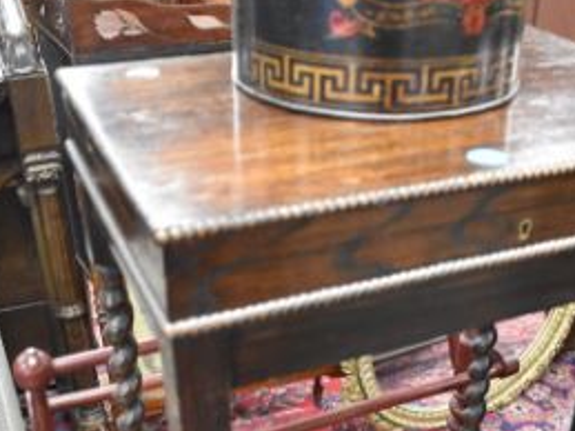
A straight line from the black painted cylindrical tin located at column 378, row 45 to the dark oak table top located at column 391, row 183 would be 136mm long.
